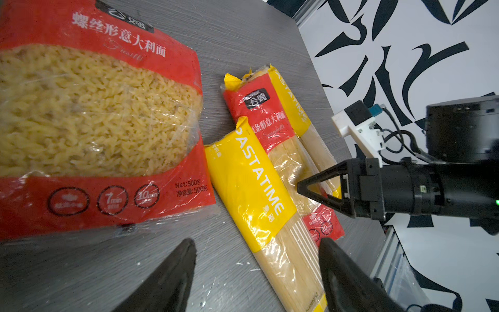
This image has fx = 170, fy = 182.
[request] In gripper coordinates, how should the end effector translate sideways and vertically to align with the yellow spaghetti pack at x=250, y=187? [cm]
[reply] Move the gripper 0.5cm to the left and 5.8cm down.
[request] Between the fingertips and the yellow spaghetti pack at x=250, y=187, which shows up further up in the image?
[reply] In the image, the yellow spaghetti pack at x=250, y=187 appears further up.
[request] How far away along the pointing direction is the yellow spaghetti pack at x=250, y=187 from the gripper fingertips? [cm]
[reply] 12.3cm ahead.
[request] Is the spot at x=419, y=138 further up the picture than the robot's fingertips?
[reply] Yes.
